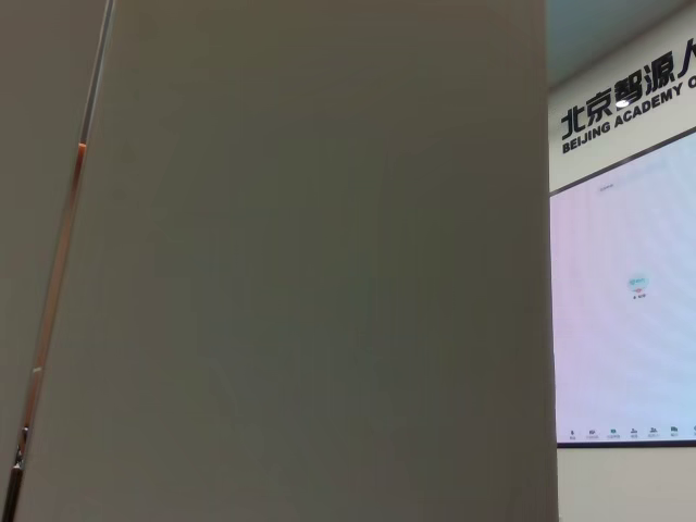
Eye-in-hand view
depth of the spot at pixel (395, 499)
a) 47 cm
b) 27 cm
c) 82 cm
a
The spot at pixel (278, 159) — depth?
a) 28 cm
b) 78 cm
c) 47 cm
c
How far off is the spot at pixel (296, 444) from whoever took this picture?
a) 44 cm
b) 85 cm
a
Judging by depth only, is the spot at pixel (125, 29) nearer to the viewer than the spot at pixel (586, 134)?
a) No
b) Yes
b
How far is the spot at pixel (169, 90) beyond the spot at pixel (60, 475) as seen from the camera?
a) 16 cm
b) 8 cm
b
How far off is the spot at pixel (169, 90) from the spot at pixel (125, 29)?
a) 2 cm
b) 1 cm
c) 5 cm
c
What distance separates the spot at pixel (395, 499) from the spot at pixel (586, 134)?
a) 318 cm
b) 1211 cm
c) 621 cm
c
